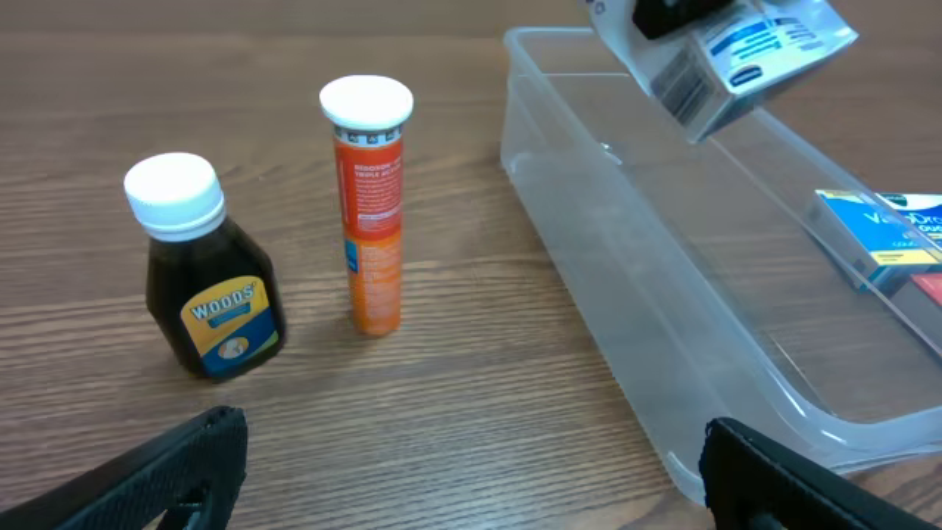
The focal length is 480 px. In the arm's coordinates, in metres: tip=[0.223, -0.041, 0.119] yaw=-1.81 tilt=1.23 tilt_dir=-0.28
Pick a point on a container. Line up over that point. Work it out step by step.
Container: at (666, 240)
Going straight down, the gripper lands: below the image
Offset right in the image ≈ 0.088 m
Offset up in the image ≈ 0.109 m
Image right, in the arm's axes = (cos(yaw), sin(yaw)) = (cos(-1.81), sin(-1.81)) = (-0.237, -0.972)
Image up, in the arm's axes = (-sin(yaw), cos(yaw)) = (0.972, -0.237)
Move = offset right · image right + offset up · image up = 0.088 · (-0.237, -0.972) + 0.109 · (0.972, -0.237) = (0.085, -0.111) m
Target = tip + move = (0.223, -0.041) + (0.085, -0.111) = (0.308, -0.152) m
Distance to move = √(0.085² + (-0.111)²) = 0.140 m
Lined up before the move (within 0.02 m)? 0.140 ≥ 0.02, so no
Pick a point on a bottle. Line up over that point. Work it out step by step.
Bottle: at (214, 301)
Going straight down, the gripper lands: below the image
Offset right in the image ≈ -0.100 m
Offset up in the image ≈ 0.086 m
Image right, in the arm's axes = (cos(yaw), sin(yaw)) = (cos(-1.81), sin(-1.81)) = (-0.237, -0.972)
Image up, in the arm's axes = (-sin(yaw), cos(yaw)) = (0.972, -0.237)
Move = offset right · image right + offset up · image up = -0.100 · (-0.237, -0.972) + 0.086 · (0.972, -0.237) = (0.107, 0.077) m
Target = tip + move = (0.223, -0.041) + (0.107, 0.077) = (0.330, 0.036) m
Distance to move = √(0.107² + 0.077²) = 0.132 m
Lined up before the move (within 0.02 m)? 0.132 ≥ 0.02, so no
